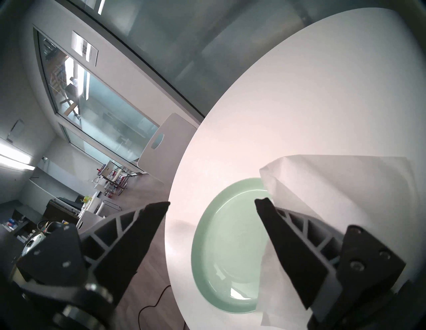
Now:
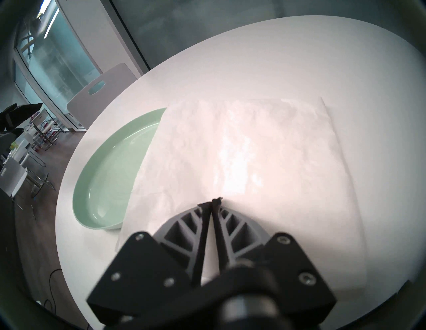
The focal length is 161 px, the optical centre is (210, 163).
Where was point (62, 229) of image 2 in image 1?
[186, 304]
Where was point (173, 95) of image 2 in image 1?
[245, 152]
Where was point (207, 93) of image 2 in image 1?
[284, 149]
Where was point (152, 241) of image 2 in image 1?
on the gripper
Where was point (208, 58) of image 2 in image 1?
[261, 99]
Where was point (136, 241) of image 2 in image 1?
on the gripper
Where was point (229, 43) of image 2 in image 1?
[275, 73]
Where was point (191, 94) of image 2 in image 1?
[265, 151]
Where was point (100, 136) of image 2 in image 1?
[188, 201]
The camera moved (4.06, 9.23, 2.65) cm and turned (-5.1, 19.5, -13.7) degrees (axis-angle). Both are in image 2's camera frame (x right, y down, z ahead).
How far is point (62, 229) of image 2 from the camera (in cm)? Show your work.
In image 1: (186, 304)
Lens distortion: too large to triangulate
Depth by eye ≈ 18.6 cm
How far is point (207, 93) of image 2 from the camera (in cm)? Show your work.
In image 1: (284, 149)
Lens distortion: small
Without the rotation = (284, 149) rotated by (5.1, -19.5, 13.7) degrees = (228, 147)
Disparity in y = 147 − 93 = 54 px
Pixels from centre = 147 − 163 = -16 px
Depth = (focal length × move down − pixels from centre × move ahead) ÷ disparity = (161 × 9.23 − (-16) × 2.65) ÷ 54 = (1486.03 − (-42.4)) ÷ 54 = 1528.43 ÷ 54 = 28.3 cm
